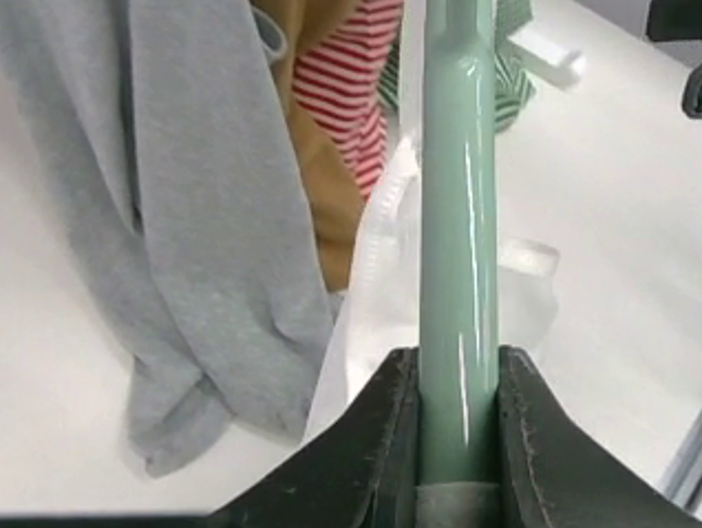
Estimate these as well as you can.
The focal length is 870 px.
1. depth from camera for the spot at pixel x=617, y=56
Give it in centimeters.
The camera is 84 centimeters from the spot at pixel x=617, y=56.
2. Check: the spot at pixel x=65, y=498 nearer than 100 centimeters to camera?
yes
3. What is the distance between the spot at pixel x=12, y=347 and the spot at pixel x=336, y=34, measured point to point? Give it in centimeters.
Roughly 30 centimeters in a straight line.
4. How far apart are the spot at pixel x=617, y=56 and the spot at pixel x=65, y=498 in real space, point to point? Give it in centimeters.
I'd say 63 centimeters.
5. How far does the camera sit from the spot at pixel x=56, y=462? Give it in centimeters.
Looks like 56 centimeters.
